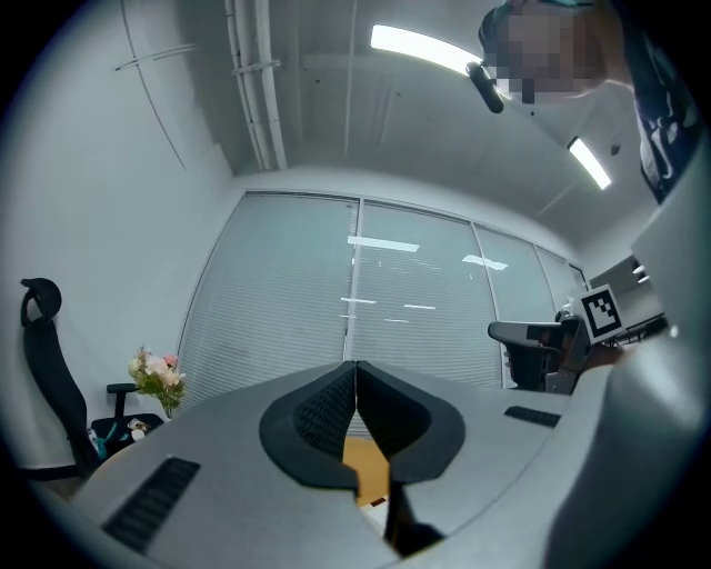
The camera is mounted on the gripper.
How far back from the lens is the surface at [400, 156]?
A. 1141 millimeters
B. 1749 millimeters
B. 1749 millimeters
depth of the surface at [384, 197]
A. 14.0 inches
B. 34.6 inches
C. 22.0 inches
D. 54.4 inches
D. 54.4 inches
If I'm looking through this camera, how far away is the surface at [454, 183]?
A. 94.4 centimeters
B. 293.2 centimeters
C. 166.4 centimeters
C. 166.4 centimeters
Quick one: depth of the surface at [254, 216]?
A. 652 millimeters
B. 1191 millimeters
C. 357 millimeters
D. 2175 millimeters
B. 1191 millimeters
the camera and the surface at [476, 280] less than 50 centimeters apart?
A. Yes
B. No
B. No
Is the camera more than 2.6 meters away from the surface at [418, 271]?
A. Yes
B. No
B. No
